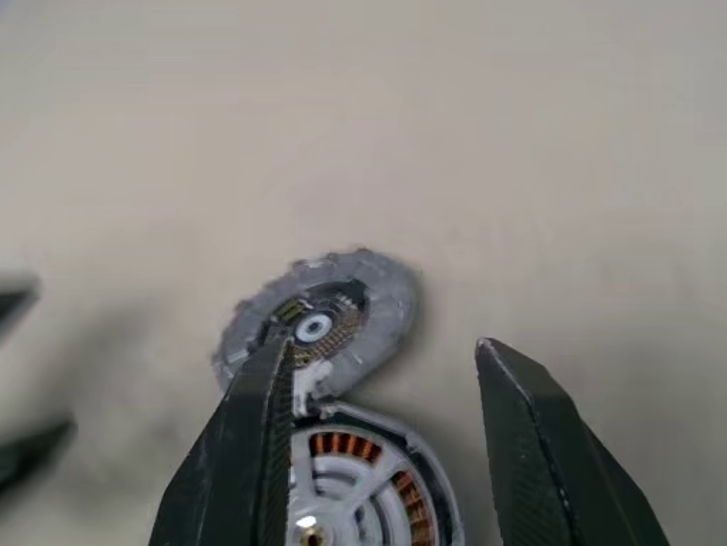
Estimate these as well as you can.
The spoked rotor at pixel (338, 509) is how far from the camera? 17.4 centimetres
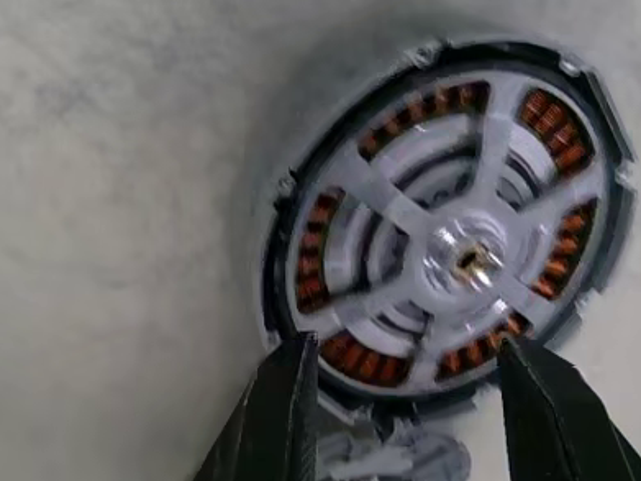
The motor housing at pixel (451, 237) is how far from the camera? 11.0 centimetres
